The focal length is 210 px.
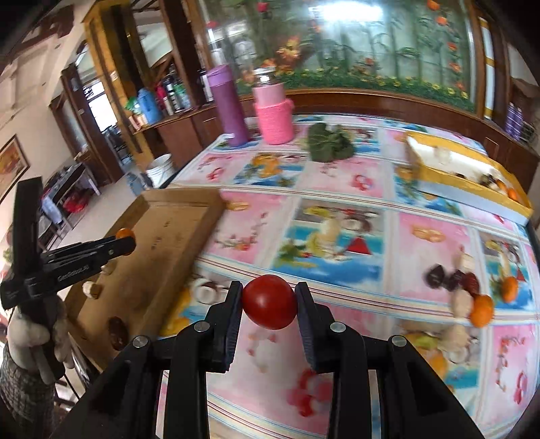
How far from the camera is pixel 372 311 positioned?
17.3cm

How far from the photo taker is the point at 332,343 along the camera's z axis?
6.7 cm

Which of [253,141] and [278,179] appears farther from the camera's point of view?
[253,141]

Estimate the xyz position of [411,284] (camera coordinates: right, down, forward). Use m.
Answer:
(0.155, 0.055, 0.178)

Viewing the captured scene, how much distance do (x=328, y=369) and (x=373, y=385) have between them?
0.11m

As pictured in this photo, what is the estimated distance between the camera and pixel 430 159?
0.32 metres

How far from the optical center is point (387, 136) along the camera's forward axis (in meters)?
0.39

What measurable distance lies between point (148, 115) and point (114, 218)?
1293mm

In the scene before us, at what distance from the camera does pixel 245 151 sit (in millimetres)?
466

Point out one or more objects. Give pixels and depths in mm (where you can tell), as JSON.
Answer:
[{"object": "purple flask", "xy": [228, 105], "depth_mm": 424}, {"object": "red tomato", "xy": [269, 301], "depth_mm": 101}, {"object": "box", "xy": [159, 250], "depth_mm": 288}, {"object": "pink-sleeved jar", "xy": [273, 115], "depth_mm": 398}, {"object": "patterned tablecloth", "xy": [338, 203], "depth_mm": 281}, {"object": "yellow tray", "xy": [466, 176]}]

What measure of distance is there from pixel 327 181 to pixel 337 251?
0.463 feet

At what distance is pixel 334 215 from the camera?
0.27 meters

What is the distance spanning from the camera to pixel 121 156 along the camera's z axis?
3.37 meters

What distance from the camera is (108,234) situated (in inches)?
11.91

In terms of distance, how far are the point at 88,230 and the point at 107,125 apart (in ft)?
7.95

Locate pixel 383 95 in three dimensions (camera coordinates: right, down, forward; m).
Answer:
(0.648, -0.765, 0.831)

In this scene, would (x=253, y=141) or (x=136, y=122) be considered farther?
(x=136, y=122)

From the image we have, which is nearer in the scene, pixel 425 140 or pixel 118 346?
pixel 118 346
